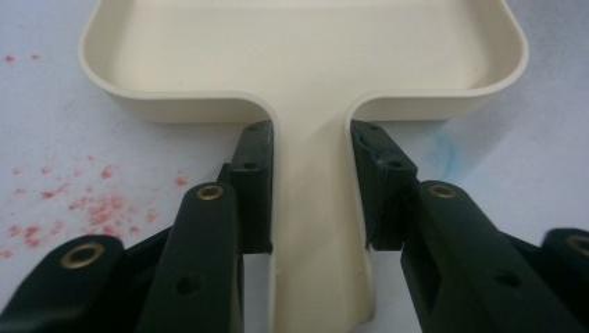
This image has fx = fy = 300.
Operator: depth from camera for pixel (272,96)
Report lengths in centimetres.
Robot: 12.4 centimetres
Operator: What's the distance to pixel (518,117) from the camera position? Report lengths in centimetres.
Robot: 13.8 centimetres
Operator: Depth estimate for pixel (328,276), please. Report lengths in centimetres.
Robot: 9.7 centimetres
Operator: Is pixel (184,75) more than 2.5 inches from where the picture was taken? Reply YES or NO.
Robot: YES
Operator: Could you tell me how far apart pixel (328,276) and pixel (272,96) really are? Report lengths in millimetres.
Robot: 72 millimetres
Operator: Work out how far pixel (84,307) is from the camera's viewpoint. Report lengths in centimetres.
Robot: 4.1 centimetres
